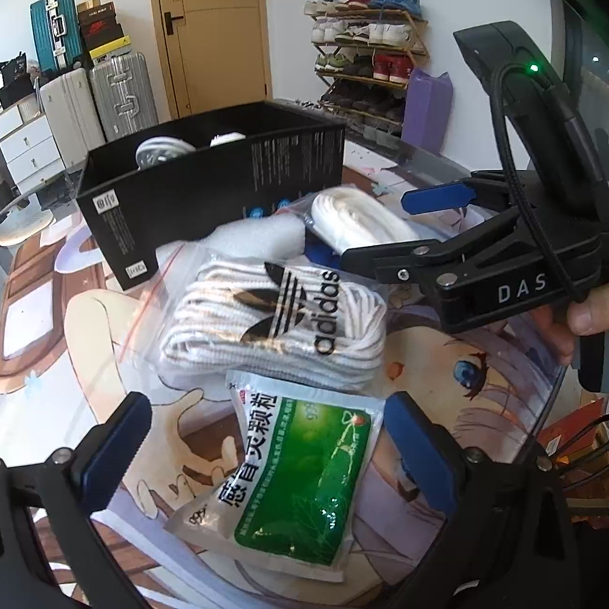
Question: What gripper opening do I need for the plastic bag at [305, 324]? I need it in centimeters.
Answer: 5.0 centimeters

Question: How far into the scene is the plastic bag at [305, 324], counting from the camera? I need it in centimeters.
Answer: 11.3 centimeters

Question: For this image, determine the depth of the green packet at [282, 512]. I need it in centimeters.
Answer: 8.4 centimeters

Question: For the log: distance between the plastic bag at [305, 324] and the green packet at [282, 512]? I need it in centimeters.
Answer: 7.3 centimeters

